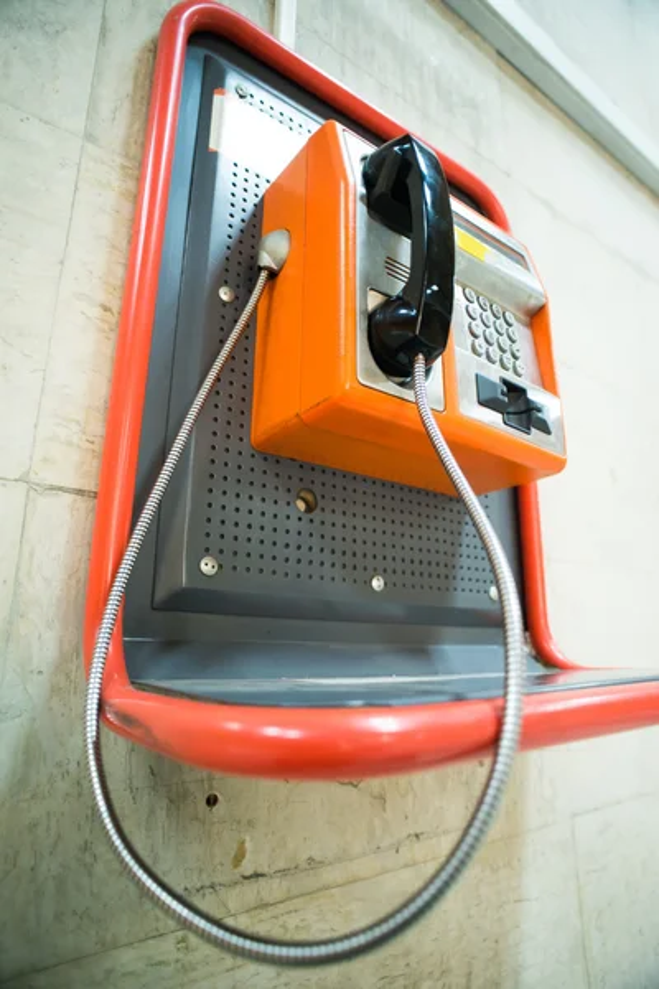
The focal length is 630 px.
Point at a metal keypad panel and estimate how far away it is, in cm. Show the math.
Position in the image: (493, 332)
Opposite edges: (463, 285), (521, 376)
Apparent span = √((521 − 463)² + (376 − 285)²) = 108 px
Physical span ≈ 10.2 cm
Distance = focal length × physical span ÷ apparent span = 630 × 10.2 ÷ 108 = 59.5 cm
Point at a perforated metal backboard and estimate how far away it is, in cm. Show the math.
Position in the image: (259, 487)
Opposite edges: (190, 46), (333, 665)
Apparent span = √((333 − 190)² + (665 − 46)²) = 635 px
Physical span ≈ 59.4 cm
Distance = focal length × physical span ÷ apparent span = 630 × 59.4 ÷ 635 = 58.9 cm
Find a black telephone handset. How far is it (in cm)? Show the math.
Position in the image: (430, 259)
Opposite edges: (409, 134), (411, 376)
Apparent span = √((411 − 409)² + (376 − 134)²) = 242 px
Physical span ≈ 18.2 cm
Distance = focal length × physical span ÷ apparent span = 630 × 18.2 ÷ 242 = 47.4 cm
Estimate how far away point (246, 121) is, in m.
0.638
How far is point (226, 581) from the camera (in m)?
0.531
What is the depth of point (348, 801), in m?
0.630
